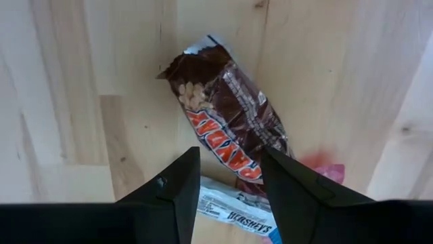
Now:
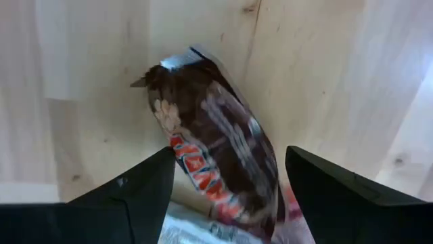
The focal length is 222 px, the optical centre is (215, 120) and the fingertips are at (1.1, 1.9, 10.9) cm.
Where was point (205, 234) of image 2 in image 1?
[233, 200]
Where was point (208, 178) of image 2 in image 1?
[229, 151]
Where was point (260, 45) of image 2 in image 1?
[271, 35]
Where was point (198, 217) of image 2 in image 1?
[226, 188]
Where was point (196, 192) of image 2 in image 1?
[221, 165]
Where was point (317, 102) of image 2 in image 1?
[325, 79]
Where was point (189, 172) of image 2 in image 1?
[212, 148]
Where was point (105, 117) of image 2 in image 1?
[144, 106]
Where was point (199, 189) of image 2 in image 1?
[223, 162]
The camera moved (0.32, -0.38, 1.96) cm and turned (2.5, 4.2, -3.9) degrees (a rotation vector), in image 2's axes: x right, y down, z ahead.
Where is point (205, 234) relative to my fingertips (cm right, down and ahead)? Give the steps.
In image 1: (233, 200)
Lens distortion: small
Corrected for the turn = (233, 200) rotated by (-2.5, -4.2, 3.9) degrees = (211, 211)
Disparity in y = 211 - 234 = -23 px
Pixels from centre = 211 - 120 = 91 px
Depth = (focal length × move down - pixels from centre × move ahead) / disparity = (222 × (-0.38) - 91 × 1.96) / (-23) = (-84.36 - 178.36) / (-23) = -262.72 / (-23) = 11.4 cm
Right of the camera = (x - centre x) × depth / focal length = (205 - 215) × 11.4 / 222 = -0.5 cm
Down from the camera = (y - centre y) × depth / focal length = (234 - 120) × 11.4 / 222 = 5.9 cm
From the fingertips = (right, down, depth) - fingertips = (-0.5, 5.9, 11.4) - (1.1, 1.9, 10.9) = (-1.6, 4.0, 0.5) cm
If I closed now, would that point be between the fingertips? no
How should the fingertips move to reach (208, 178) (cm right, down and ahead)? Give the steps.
In image 1: (229, 151)
Lens distortion: small
Corrected for the turn = (229, 151) rotated by (-2.5, -4.2, 3.9) degrees = (210, 161)
Disparity in y = 161 - 178 = -17 px
Pixels from centre = 161 - 120 = 41 px
Depth = (focal length × move down - pixels from centre × move ahead) / disparity = (222 × (-0.38) - 41 × 1.96) / (-17) = (-84.36 - 80.36) / (-17) = -164.72 / (-17) = 9.7 cm
Right of the camera = (x - centre x) × depth / focal length = (208 - 215) × 9.7 / 222 = -0.3 cm
Down from the camera = (y - centre y) × depth / focal length = (178 - 120) × 9.7 / 222 = 2.5 cm
From the fingertips = (right, down, depth) - fingertips = (-0.3, 2.5, 9.7) - (1.1, 1.9, 10.9) = (-1.4, 0.6, -1.2) cm
If I closed now, would that point be between the fingertips? yes
